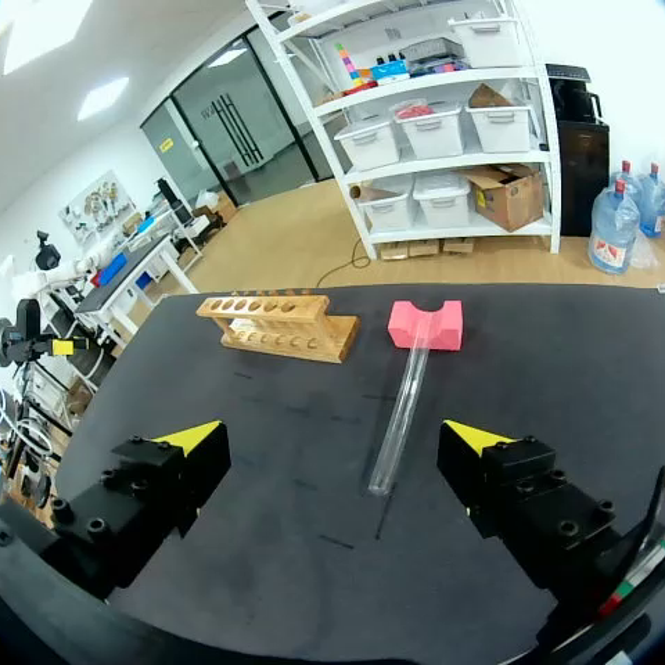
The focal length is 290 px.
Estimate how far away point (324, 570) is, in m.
0.201
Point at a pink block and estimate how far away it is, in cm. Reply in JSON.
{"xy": [446, 322], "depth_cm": 30.2}
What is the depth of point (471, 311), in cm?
34.5
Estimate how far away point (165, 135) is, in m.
3.361
